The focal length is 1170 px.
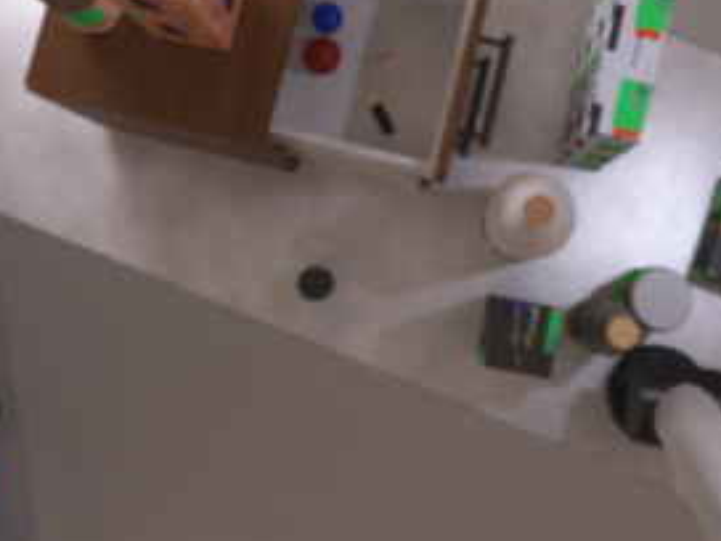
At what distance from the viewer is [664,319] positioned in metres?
1.253

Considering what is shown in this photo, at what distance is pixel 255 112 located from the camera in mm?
1125

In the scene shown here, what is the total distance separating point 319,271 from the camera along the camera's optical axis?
1362mm

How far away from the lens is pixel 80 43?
3.728 feet

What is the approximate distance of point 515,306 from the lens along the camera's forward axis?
3.929 ft

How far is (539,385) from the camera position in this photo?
1.390 meters

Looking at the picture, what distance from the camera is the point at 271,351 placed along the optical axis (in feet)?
7.581

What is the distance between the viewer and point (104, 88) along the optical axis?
1.134 metres

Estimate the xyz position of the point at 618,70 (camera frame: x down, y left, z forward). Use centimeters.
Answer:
(-18.9, -24.4, 108.4)

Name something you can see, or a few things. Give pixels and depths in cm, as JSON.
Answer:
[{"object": "jar", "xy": [656, 298], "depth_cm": 125.3}]

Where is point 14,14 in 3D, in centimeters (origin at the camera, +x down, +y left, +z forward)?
(-31.6, 42.7, 143.2)
